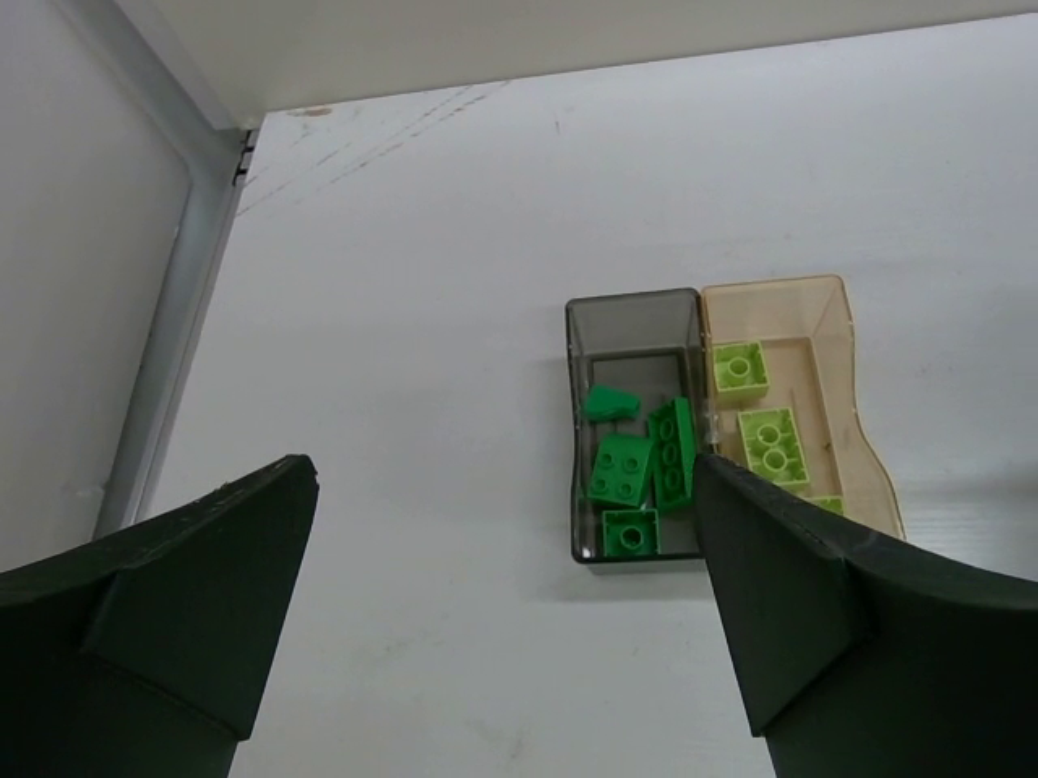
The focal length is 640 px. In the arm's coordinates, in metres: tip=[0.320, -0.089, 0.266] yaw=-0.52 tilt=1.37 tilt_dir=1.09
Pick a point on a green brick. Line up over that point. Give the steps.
Green brick: at (672, 428)
Going straight down, the gripper lands at: (590, 622)
Offset right in the image ≈ 0.057 m
Offset up in the image ≈ 0.106 m
Image right, in the arm's axes = (cos(yaw), sin(yaw)) = (cos(-0.52), sin(-0.52)) = (0.868, -0.497)
Image up, in the arm's axes = (-sin(yaw), cos(yaw)) = (0.497, 0.868)
Move = offset right × image right + offset up × image up = 0.057 × (0.868, -0.497) + 0.106 × (0.497, 0.868) = (0.102, 0.064) m
New position = tip + move = (0.320, -0.089) + (0.102, 0.064) = (0.422, -0.025) m
Length of the move = √(0.102² + 0.064²) = 0.120 m
Lined up already (within 0.02 m)? 0.120 ≥ 0.02, so no
